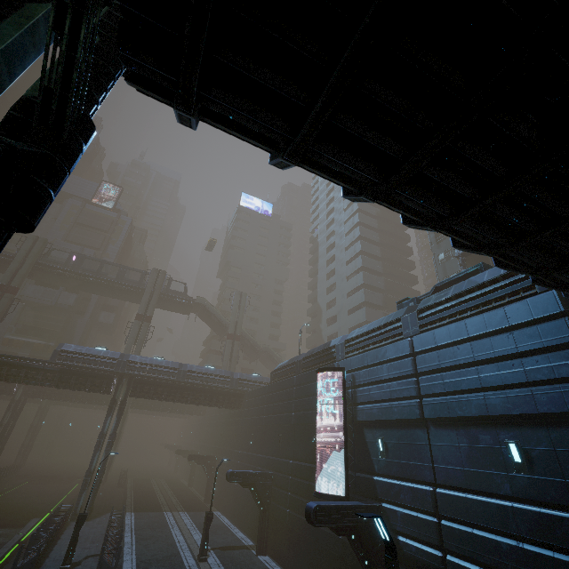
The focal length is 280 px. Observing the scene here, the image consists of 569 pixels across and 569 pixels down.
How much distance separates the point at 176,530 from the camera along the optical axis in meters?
23.9

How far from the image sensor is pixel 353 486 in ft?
47.5

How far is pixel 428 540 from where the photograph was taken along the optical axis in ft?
34.4

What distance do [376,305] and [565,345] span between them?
111ft

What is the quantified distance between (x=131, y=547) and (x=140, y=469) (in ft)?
161

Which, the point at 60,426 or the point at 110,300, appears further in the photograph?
the point at 60,426

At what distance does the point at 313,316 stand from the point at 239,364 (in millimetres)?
18800

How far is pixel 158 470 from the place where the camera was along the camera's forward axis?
199 ft

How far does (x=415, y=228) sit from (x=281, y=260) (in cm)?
7262

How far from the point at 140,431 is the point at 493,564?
283 feet

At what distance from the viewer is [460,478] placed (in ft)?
33.7

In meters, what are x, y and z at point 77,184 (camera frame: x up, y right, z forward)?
(22.26, -46.00, 63.31)

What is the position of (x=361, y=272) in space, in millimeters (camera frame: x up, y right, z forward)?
(1831, 11733, 43406)

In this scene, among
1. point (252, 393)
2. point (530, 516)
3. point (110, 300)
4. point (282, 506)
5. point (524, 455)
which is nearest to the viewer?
point (530, 516)

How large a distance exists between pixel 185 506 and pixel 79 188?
215 feet

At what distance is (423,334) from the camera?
13.1 metres

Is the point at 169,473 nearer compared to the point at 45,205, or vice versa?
the point at 45,205

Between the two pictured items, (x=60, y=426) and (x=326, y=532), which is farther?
(x=60, y=426)

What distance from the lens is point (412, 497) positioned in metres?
11.5

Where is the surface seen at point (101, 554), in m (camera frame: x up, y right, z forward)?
(-14.86, -10.06, 15.66)

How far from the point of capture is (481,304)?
11.6 metres

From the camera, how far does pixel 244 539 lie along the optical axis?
75.7ft

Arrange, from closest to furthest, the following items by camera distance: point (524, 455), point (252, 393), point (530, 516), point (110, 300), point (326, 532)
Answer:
1. point (530, 516)
2. point (524, 455)
3. point (326, 532)
4. point (252, 393)
5. point (110, 300)
